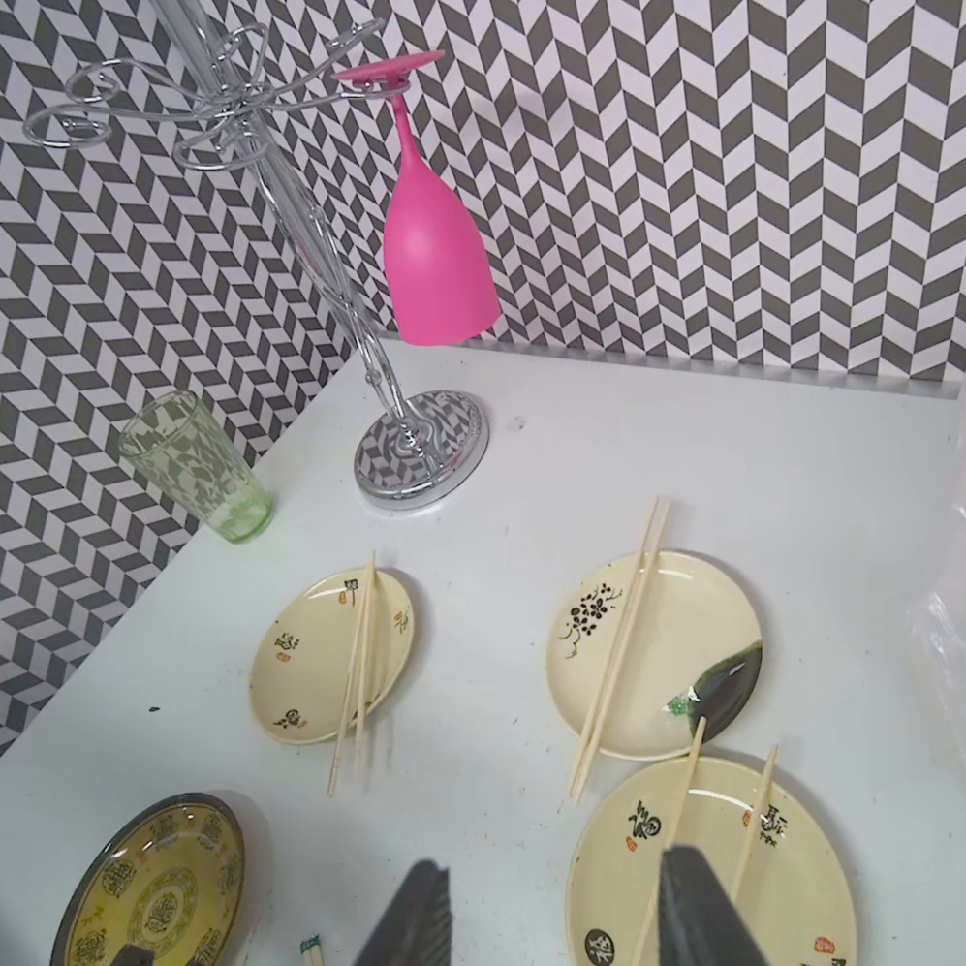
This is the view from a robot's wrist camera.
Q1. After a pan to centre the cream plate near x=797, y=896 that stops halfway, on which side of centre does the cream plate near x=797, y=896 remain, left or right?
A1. right

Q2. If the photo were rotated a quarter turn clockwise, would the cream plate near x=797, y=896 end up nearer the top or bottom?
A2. bottom

